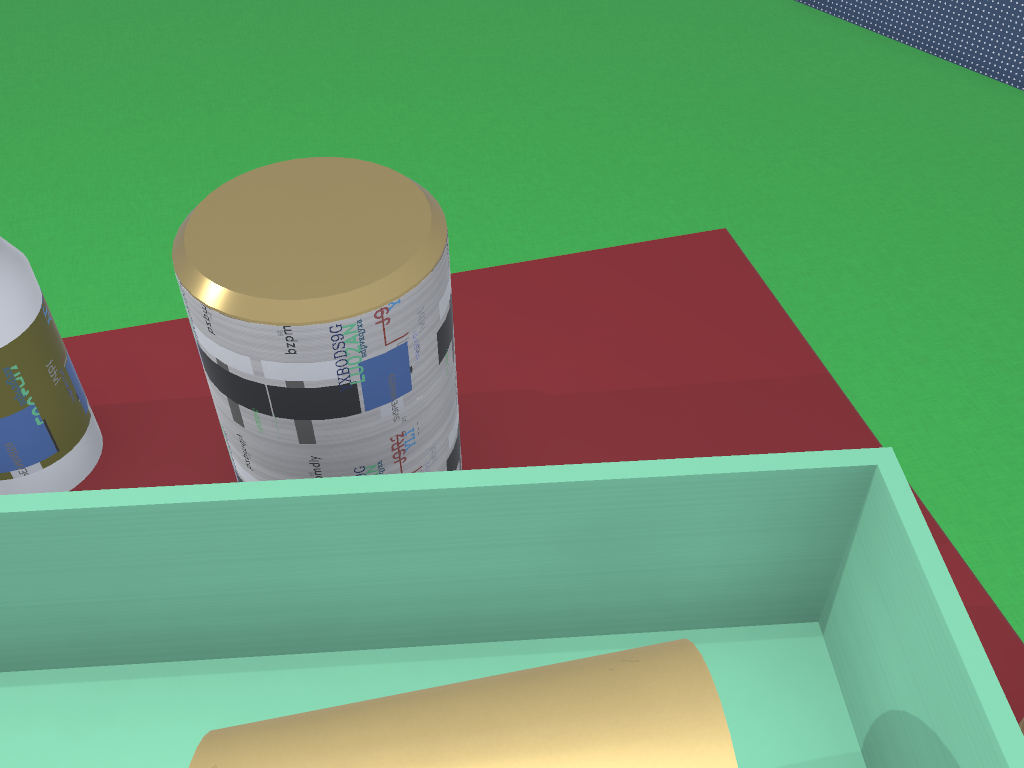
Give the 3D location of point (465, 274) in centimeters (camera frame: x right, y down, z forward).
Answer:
(-2.0, -4.7, 43.2)

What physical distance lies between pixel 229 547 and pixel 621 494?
102mm

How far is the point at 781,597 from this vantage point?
29.4 centimetres

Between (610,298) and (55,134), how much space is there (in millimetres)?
2247

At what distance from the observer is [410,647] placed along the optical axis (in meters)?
0.299

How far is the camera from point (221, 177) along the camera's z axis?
2177 millimetres

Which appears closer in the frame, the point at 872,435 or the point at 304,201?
the point at 304,201

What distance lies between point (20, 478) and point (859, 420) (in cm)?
29.3

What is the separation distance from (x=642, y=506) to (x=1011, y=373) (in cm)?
168.2

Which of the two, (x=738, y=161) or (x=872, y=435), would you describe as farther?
(x=738, y=161)

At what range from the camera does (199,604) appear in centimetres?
27.7

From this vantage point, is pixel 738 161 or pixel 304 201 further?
pixel 738 161

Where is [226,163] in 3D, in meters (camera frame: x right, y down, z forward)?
(-0.630, -0.487, 2.217)

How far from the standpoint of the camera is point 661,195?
2.119m

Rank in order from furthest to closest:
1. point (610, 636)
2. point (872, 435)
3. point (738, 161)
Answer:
point (738, 161), point (872, 435), point (610, 636)

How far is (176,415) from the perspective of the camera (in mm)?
372

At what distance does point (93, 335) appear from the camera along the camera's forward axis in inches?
15.94

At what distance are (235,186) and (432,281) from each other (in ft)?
0.218

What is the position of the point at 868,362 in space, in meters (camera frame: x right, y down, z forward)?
(0.620, -0.037, 1.746)

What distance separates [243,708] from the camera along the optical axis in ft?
0.935

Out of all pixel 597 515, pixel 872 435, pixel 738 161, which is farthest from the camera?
pixel 738 161

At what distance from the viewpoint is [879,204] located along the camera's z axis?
82.34 inches

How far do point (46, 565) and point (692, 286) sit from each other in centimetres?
27.2
